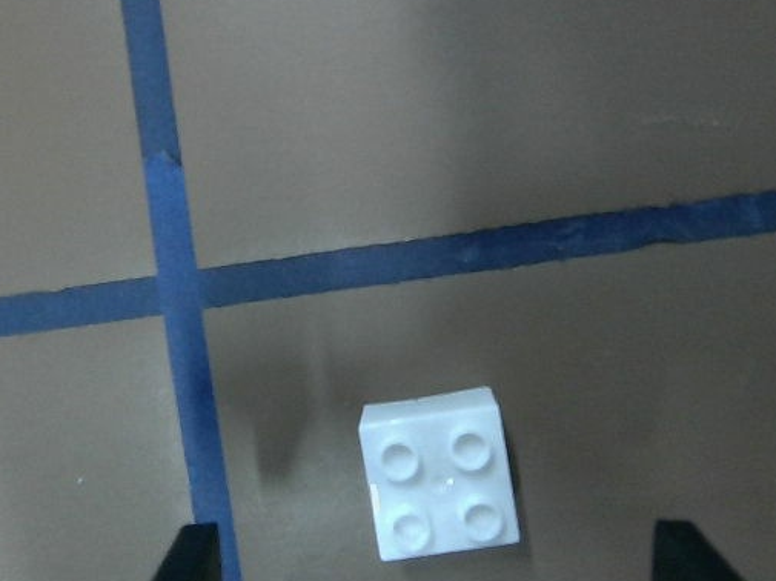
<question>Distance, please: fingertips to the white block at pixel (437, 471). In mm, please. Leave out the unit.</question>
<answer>14</answer>
